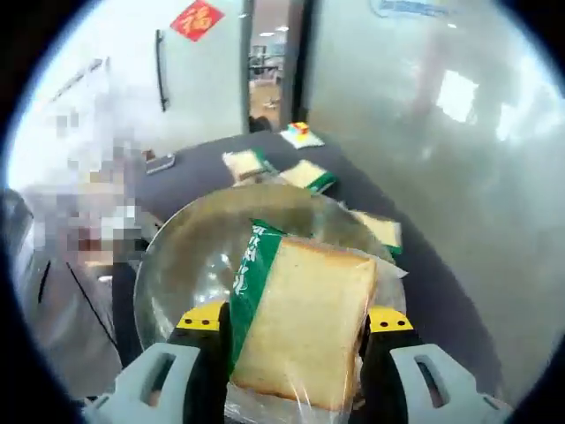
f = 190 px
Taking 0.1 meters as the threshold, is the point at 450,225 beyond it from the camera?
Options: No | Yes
Yes
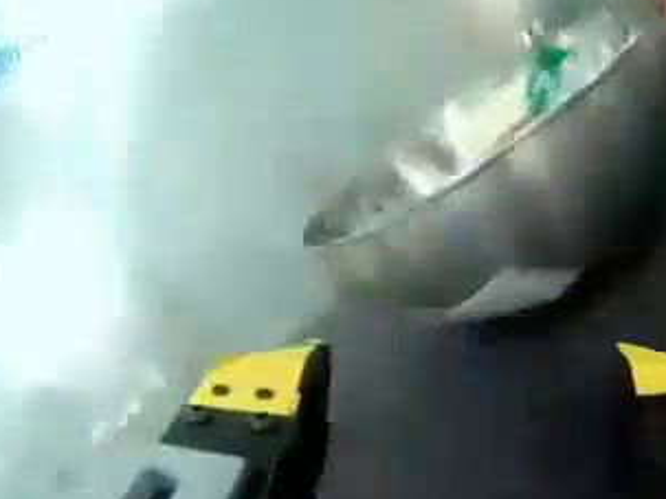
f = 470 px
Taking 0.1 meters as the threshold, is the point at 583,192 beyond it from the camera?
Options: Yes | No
Yes
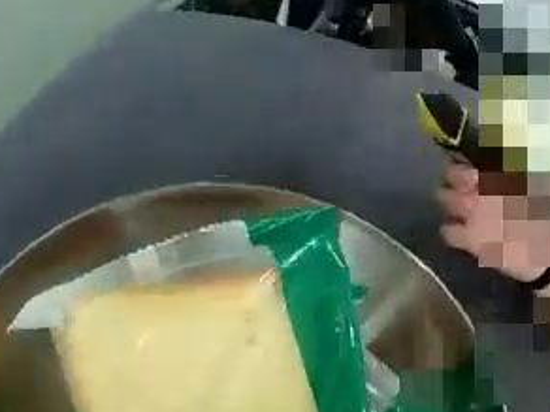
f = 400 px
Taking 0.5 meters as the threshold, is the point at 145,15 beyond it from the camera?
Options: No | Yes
Yes
